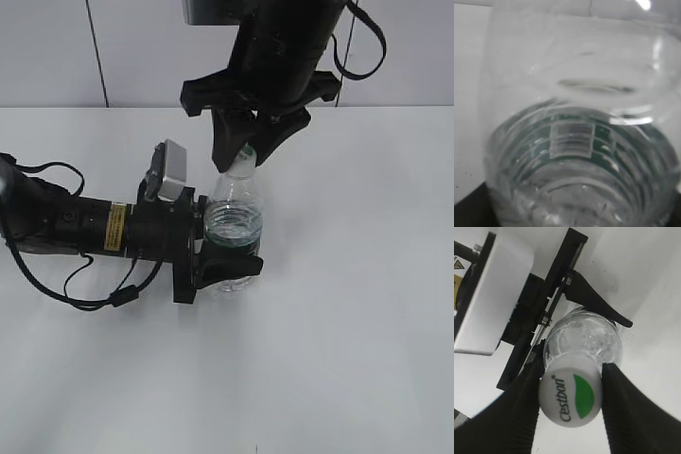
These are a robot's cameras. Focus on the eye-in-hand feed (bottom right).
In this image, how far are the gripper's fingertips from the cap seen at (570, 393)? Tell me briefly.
The cap seen at (570, 393) is 2.0 centimeters away.
